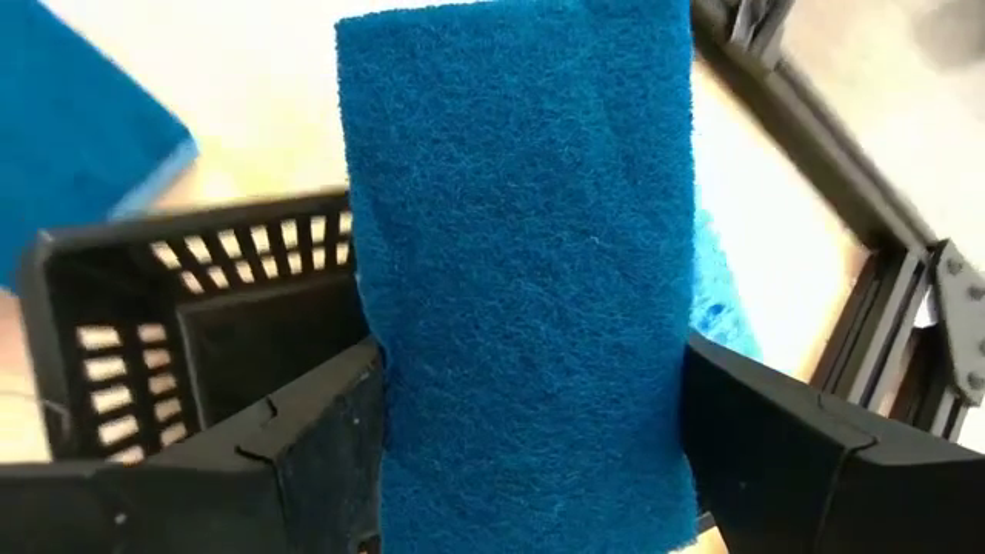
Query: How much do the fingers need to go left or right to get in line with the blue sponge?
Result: 6 mm left
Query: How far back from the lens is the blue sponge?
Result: 84 mm
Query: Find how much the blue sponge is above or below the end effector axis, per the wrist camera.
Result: 23 mm up
